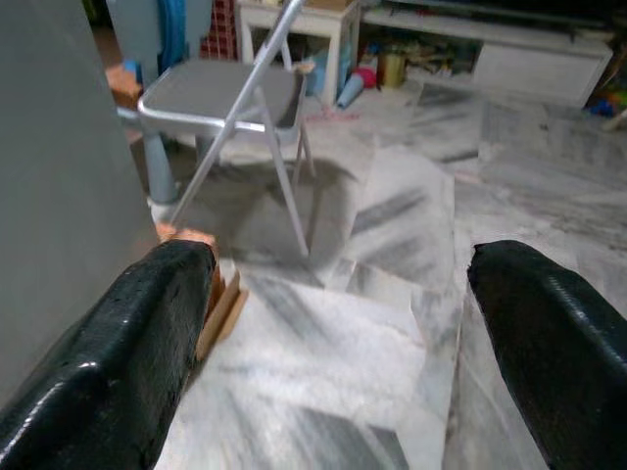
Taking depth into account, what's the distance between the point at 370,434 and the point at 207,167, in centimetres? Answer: 67.2 centimetres
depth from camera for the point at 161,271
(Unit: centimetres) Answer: 7.4 centimetres
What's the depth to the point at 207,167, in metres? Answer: 0.912 metres
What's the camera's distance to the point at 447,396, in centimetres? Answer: 84.3 centimetres
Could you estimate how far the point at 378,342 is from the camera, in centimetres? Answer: 92.3 centimetres
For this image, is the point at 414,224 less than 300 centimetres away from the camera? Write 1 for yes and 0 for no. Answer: 1
